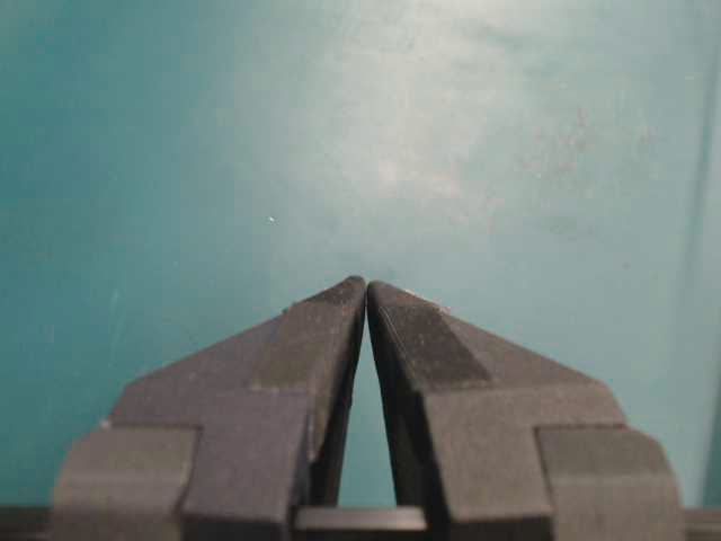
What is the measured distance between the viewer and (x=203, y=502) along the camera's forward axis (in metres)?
0.073

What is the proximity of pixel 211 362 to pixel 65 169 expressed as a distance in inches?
6.98

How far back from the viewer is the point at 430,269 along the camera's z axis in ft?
0.778

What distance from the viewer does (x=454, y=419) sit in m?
0.089

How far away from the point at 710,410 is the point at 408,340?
14.2 centimetres

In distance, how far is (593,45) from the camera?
294 mm

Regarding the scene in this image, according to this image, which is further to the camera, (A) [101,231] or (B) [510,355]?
(A) [101,231]

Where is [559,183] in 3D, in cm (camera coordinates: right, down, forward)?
(7.7, -3.0, 26.0)

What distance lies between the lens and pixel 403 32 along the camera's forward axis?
292mm

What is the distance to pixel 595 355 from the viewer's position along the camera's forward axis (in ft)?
0.724

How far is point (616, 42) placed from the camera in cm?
29.5

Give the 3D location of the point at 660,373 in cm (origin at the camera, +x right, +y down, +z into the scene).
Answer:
(9.6, 3.3, 21.8)

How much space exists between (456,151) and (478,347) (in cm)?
16.8

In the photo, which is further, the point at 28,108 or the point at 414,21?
the point at 414,21

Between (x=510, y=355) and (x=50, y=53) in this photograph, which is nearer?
(x=510, y=355)

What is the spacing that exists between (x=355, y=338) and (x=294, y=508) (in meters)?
0.061

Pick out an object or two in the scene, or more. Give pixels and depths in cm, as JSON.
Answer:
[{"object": "board", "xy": [370, 231], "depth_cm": 24.6}]

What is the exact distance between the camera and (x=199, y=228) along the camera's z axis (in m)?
0.245
